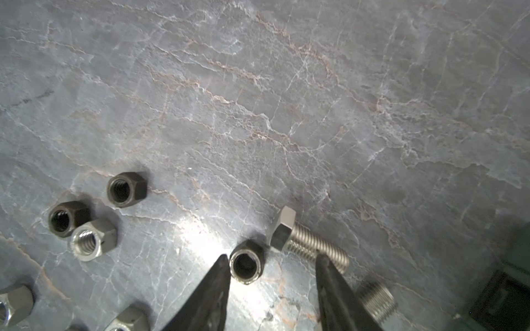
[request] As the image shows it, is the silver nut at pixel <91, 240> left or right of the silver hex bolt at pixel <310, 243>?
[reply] Left.
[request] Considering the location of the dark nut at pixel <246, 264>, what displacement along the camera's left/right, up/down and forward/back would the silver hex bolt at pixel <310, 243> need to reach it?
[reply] 4.1 centimeters left, then 1.7 centimeters down, then 0.8 centimeters forward.
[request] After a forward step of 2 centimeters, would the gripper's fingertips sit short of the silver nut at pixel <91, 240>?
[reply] Yes.
